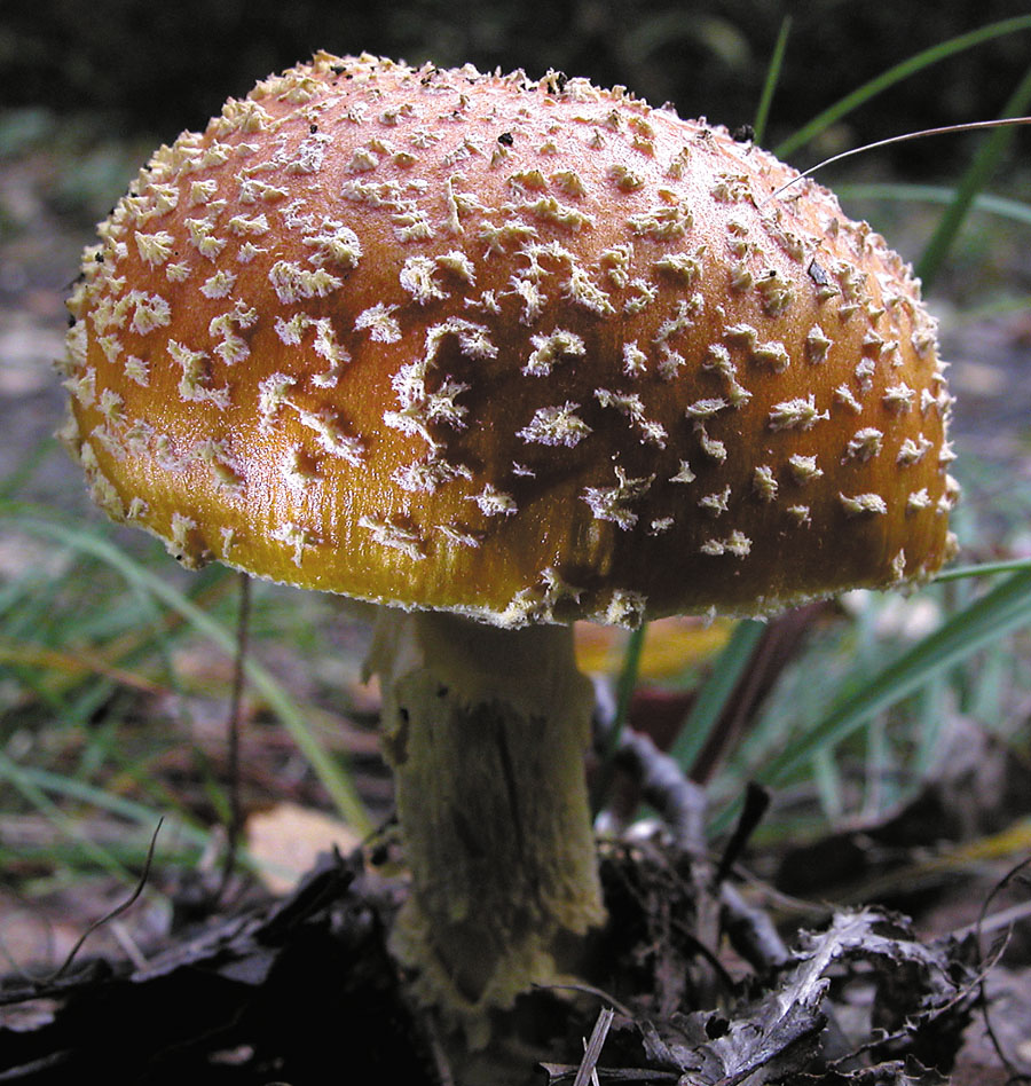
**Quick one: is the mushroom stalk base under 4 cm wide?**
yep

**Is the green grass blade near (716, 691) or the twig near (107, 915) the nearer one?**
the twig

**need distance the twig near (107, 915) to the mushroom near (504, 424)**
6.1 cm

